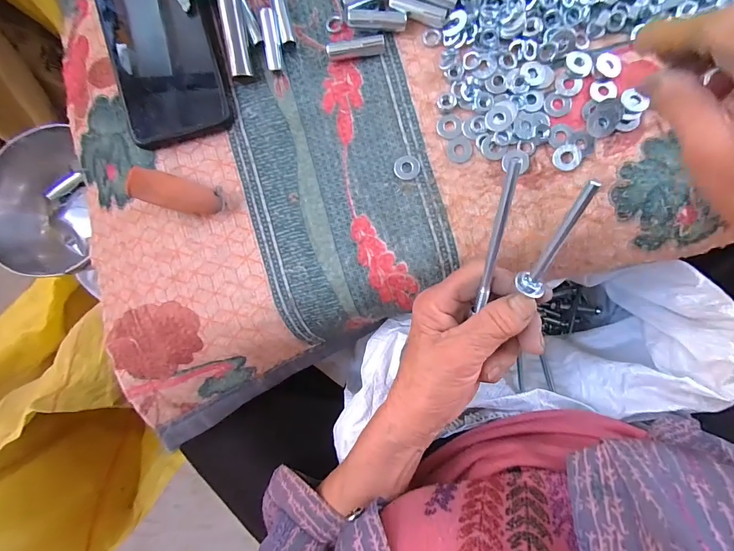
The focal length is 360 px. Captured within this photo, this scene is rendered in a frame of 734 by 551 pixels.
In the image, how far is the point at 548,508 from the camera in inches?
8.89

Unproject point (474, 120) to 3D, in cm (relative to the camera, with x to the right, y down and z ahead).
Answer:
(7.9, -11.4, 26.1)

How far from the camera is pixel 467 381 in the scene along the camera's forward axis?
0.22 metres

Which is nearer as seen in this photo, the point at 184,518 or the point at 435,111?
the point at 435,111

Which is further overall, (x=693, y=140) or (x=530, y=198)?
(x=530, y=198)

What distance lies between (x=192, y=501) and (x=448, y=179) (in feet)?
2.88

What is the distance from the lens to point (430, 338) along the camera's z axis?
0.23m

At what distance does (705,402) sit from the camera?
0.977 feet

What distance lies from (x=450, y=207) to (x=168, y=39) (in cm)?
24.0

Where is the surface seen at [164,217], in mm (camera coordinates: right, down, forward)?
(-156, -45, 273)

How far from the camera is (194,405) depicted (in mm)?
308

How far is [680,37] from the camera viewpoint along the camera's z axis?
0.598 feet

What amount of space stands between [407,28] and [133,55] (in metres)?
0.20

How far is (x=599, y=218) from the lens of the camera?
0.819ft

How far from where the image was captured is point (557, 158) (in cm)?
25.6

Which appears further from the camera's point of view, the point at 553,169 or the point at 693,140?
the point at 553,169

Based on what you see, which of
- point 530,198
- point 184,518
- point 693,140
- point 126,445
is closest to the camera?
point 693,140

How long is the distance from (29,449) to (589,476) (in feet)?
2.13

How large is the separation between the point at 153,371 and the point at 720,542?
1.186 feet

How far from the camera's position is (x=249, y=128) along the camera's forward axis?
270mm

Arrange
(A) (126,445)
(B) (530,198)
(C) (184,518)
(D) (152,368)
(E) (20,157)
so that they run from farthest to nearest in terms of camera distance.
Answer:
1. (C) (184,518)
2. (A) (126,445)
3. (E) (20,157)
4. (D) (152,368)
5. (B) (530,198)

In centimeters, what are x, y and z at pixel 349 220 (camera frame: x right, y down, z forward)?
(-1.3, -4.1, 26.7)

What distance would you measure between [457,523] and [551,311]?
31.3cm
